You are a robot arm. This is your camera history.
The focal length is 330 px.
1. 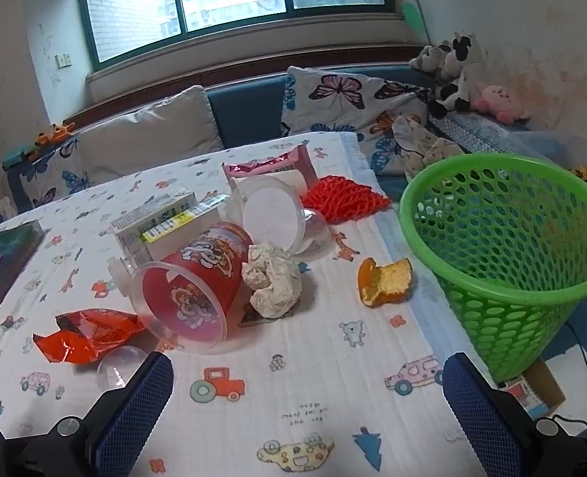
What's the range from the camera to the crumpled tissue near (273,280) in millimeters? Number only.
276
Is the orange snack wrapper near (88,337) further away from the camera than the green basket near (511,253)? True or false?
false
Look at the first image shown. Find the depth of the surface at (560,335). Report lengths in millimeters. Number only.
491
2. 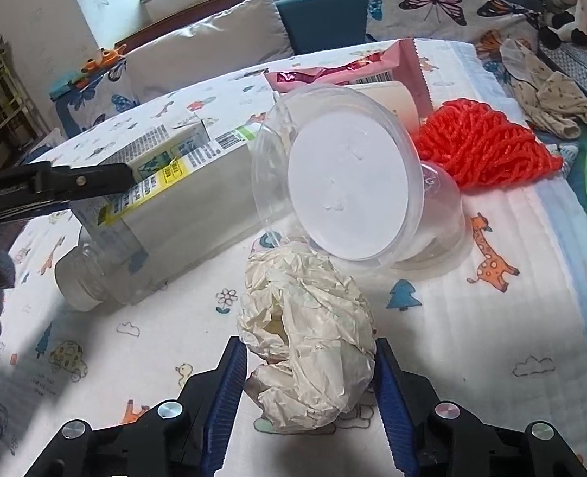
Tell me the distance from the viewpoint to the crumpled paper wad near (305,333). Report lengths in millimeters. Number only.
91
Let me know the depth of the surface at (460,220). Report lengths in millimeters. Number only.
159
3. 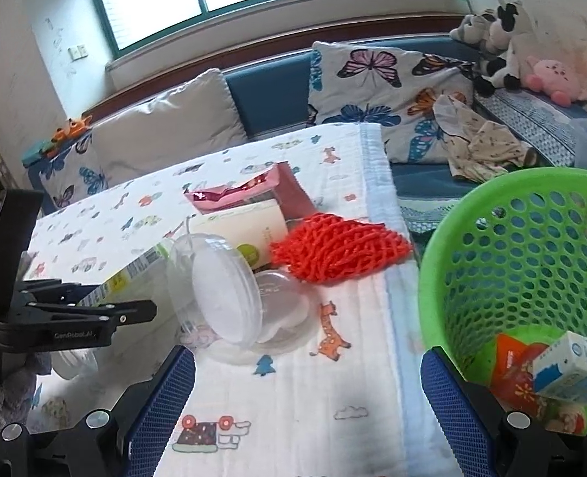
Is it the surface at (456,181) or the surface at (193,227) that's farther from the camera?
surface at (456,181)
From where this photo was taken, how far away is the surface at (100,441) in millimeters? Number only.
61
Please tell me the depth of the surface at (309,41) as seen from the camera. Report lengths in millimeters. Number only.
1325
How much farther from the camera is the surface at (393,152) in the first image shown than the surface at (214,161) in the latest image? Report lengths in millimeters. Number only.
587
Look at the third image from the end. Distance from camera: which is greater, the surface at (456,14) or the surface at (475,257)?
surface at (456,14)
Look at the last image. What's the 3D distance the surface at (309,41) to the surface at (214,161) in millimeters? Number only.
1103
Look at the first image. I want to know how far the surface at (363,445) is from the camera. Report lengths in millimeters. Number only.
184
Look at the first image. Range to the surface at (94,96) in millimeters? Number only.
1772
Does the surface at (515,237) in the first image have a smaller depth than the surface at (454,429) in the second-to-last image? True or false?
false
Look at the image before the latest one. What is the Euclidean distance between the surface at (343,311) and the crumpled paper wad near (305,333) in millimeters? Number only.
13
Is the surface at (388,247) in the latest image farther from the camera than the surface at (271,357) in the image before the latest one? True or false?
true
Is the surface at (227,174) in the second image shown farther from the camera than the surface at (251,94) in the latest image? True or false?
false
